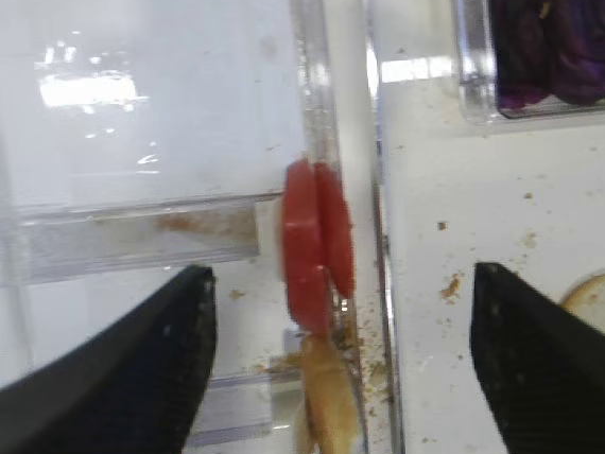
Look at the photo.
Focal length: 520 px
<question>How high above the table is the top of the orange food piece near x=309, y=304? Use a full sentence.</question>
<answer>Measured up from the table, the highest point of the orange food piece near x=309, y=304 is at 7.0 cm.</answer>
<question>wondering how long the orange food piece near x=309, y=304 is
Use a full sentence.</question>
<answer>Lengthwise, the orange food piece near x=309, y=304 comes in at around 7.9 cm.</answer>
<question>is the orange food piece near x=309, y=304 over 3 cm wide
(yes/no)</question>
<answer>No</answer>
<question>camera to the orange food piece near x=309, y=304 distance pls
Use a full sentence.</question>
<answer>The photo places the orange food piece near x=309, y=304 at a depth of 22.8 cm.</answer>
